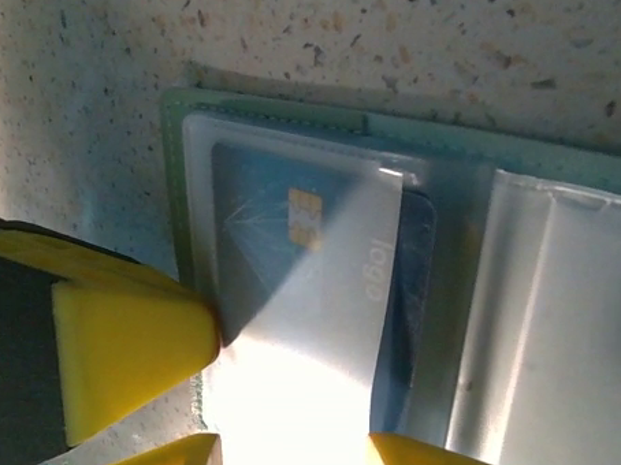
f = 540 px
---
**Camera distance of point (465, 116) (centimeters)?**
9 cm

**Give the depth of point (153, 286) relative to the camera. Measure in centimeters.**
13 cm

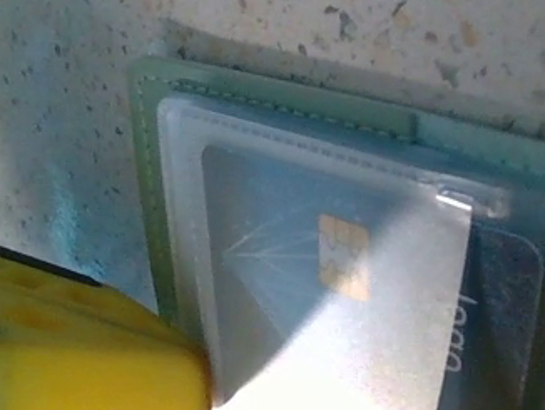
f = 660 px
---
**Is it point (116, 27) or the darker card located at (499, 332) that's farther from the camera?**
point (116, 27)

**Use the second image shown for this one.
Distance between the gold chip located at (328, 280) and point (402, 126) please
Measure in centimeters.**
2 cm

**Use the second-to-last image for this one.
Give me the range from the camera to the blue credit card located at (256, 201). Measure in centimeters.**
11 cm

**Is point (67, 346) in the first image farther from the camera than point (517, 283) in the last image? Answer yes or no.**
yes

